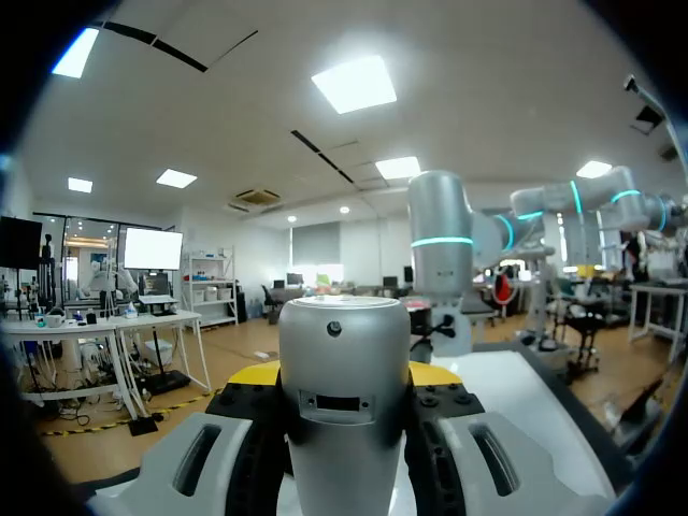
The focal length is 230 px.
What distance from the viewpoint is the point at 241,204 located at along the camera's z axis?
4280mm

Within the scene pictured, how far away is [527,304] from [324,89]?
5.099 meters

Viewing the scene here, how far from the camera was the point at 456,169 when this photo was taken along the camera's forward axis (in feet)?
10.258

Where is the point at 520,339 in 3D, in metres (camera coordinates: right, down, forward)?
(1.813, 0.774, 1.816)

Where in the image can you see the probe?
(344, 387)

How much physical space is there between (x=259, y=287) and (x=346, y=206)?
287.5 cm

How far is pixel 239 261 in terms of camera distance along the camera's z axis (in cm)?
490.4

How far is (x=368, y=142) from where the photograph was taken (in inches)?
99.48

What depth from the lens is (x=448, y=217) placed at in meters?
0.302

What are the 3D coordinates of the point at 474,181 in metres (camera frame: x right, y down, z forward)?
(2.245, -1.524, 3.441)

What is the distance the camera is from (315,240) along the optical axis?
18.407 ft

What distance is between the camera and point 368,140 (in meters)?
2.479

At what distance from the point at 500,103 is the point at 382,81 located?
1.272 meters

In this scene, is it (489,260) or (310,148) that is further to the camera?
(310,148)

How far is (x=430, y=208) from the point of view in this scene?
0.311 m

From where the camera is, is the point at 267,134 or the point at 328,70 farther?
the point at 267,134

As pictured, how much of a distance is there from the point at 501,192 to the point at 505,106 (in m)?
2.639

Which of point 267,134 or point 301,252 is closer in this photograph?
point 267,134
